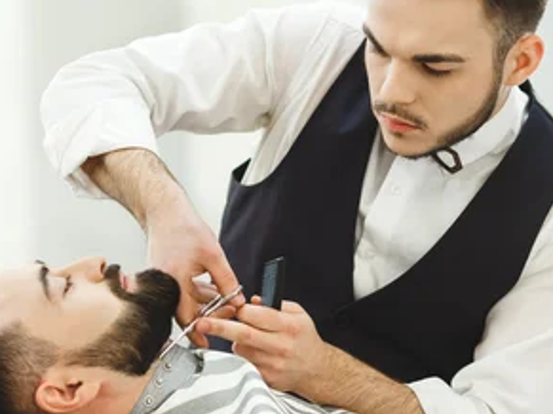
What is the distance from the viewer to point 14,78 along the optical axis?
2930mm

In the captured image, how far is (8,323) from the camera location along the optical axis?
178 centimetres

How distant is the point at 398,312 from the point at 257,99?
1.27 ft

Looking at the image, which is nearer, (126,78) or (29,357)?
(29,357)

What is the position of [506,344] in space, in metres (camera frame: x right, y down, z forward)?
(0.33, 0.20, 2.10)

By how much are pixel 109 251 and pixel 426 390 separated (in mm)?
1110

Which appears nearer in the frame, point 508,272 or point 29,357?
point 29,357

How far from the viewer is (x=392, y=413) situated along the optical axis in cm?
195

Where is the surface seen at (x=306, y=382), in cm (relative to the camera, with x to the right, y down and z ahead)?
(4, 22, 188)

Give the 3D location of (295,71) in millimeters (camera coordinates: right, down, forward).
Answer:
(28, -203, 2227)

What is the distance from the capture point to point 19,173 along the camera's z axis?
116 inches

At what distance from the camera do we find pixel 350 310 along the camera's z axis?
210 centimetres

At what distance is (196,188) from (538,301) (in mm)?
1055

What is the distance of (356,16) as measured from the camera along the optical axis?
2266 mm

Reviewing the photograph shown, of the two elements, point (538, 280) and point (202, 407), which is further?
point (538, 280)

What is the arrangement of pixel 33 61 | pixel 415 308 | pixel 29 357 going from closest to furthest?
1. pixel 29 357
2. pixel 415 308
3. pixel 33 61

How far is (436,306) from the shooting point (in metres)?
2.11

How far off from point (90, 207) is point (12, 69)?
311 mm

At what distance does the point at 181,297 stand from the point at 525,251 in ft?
1.74

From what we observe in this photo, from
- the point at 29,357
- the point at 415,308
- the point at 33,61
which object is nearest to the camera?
the point at 29,357

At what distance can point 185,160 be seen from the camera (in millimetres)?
3001

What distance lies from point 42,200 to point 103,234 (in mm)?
137

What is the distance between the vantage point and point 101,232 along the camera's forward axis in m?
2.96
